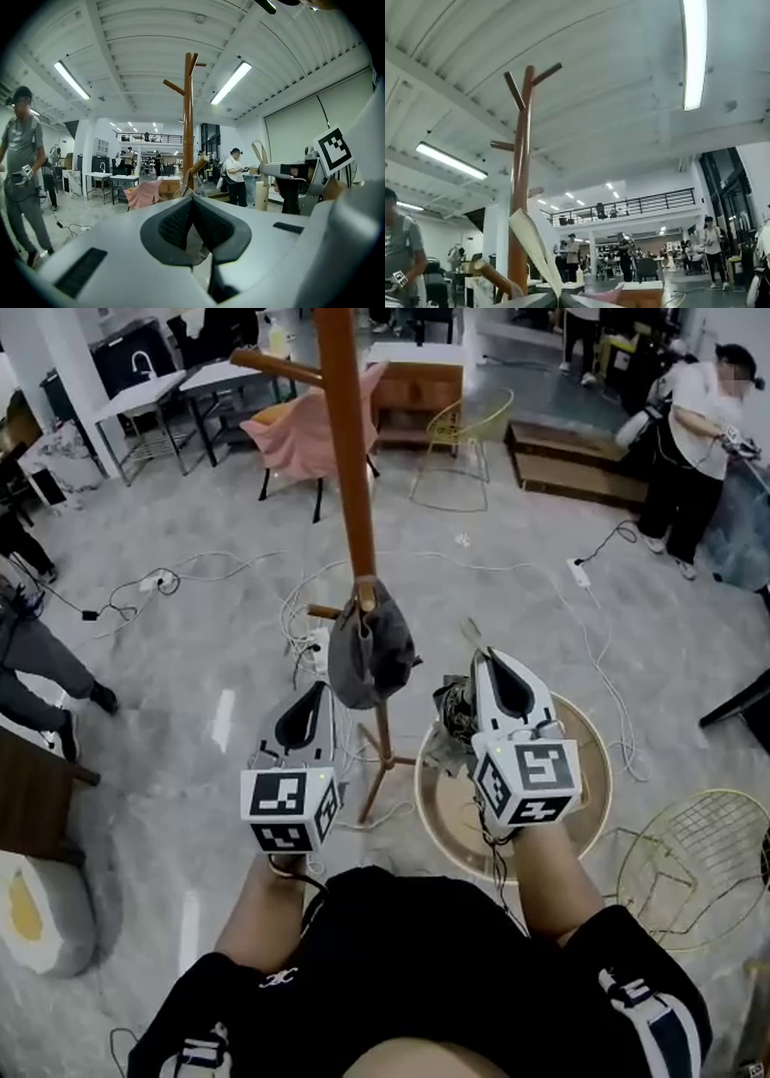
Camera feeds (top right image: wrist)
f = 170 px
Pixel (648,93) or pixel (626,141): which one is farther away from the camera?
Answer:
Pixel (626,141)
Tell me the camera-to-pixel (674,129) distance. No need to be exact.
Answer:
2.9 meters
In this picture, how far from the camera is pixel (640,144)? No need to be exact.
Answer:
3.2 meters
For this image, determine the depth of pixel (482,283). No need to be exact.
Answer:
2.7 meters
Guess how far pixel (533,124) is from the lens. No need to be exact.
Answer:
2.6 meters
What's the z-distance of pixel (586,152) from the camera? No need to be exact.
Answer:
3.3 meters
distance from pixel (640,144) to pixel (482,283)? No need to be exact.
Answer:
4.4 meters
